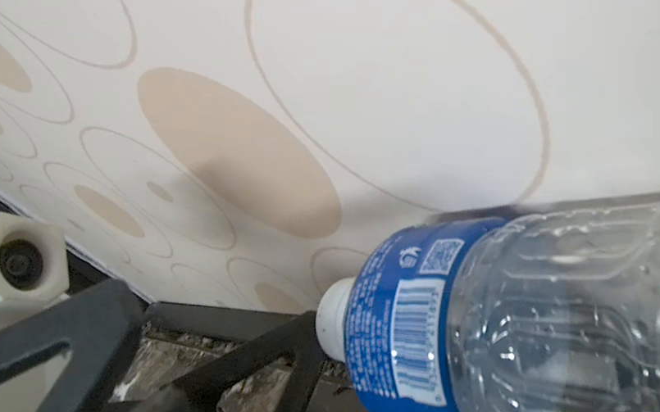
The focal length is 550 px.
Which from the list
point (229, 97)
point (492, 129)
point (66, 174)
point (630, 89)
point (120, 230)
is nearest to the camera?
point (630, 89)

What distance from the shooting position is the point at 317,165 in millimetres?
230

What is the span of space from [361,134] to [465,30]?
71 millimetres

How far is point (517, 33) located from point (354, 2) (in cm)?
4.6

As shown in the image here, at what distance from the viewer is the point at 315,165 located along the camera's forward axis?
0.231 m

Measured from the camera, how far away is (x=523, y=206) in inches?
6.83

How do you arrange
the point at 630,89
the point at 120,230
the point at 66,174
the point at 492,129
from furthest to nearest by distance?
the point at 120,230 → the point at 66,174 → the point at 492,129 → the point at 630,89

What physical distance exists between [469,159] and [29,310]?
18.0 cm

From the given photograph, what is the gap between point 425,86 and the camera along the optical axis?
0.508ft

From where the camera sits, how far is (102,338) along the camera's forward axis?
0.154 metres

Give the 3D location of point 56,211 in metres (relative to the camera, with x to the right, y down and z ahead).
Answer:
(-0.223, -0.002, 0.544)

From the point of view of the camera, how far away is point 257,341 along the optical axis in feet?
0.823

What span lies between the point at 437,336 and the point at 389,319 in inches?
0.82

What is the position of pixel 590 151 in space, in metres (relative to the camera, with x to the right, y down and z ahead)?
(0.070, -0.013, 0.137)

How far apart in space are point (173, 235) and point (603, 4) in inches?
14.26

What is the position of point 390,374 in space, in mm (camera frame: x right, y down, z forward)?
(20, 46, 174)

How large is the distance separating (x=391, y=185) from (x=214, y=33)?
0.080m

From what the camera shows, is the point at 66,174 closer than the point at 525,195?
No

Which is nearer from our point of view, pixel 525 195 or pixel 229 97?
pixel 525 195

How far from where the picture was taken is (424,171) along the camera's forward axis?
19.1 centimetres

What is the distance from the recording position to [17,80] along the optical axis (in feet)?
1.089

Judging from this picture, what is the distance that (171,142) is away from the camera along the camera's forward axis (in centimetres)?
29.3
